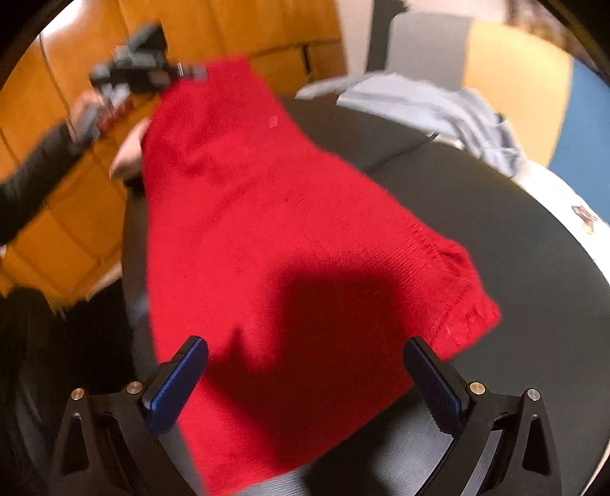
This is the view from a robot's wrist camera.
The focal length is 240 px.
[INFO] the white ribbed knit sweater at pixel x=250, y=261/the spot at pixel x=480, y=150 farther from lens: Can't see any white ribbed knit sweater
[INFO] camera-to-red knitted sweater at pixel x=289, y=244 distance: 194 mm
